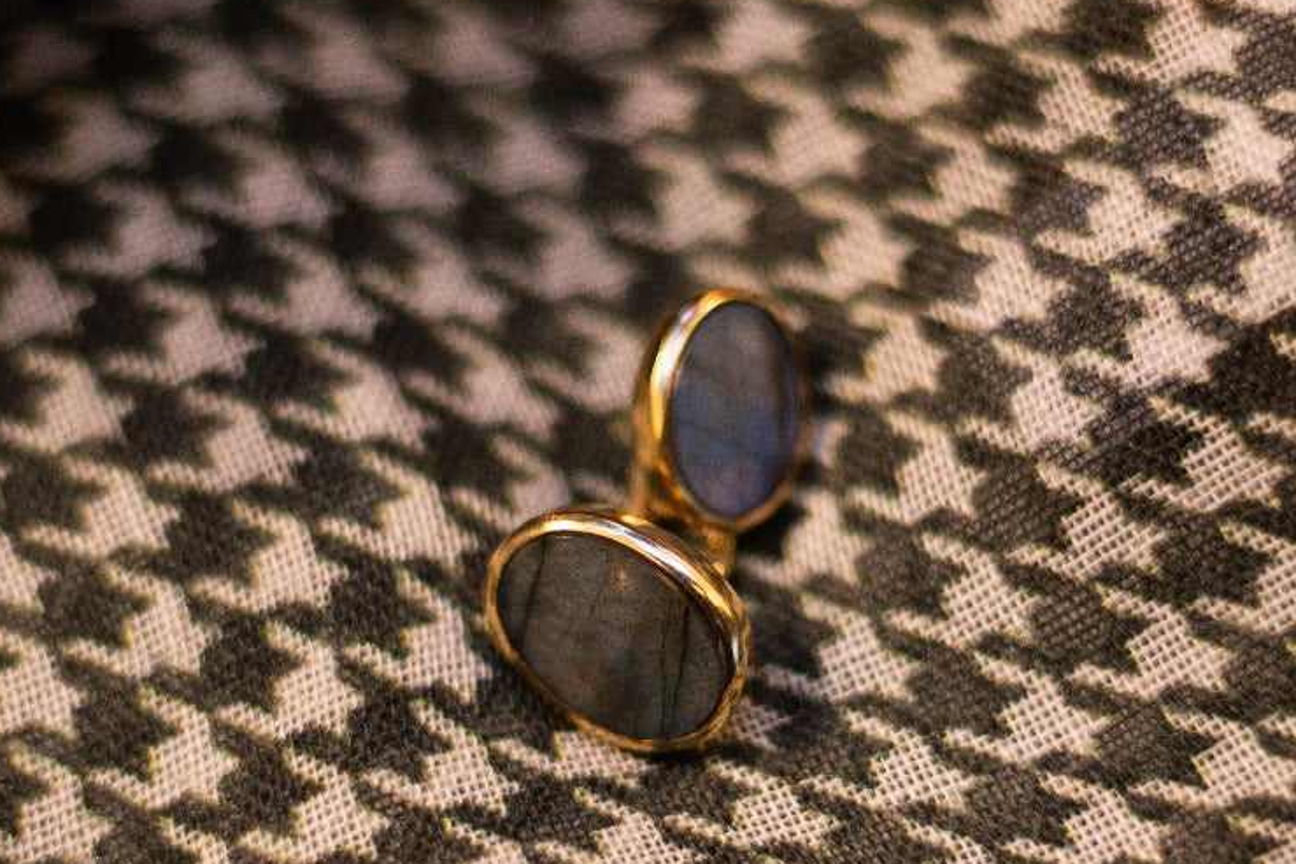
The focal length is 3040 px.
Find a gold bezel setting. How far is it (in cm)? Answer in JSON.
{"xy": [667, 565], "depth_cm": 15.6}
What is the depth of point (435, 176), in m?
0.175
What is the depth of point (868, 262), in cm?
16.8
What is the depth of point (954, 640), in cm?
15.9
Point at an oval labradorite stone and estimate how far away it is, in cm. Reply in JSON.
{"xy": [614, 635], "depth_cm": 15.6}
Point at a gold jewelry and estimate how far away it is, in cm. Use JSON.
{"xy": [669, 542], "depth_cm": 15.8}
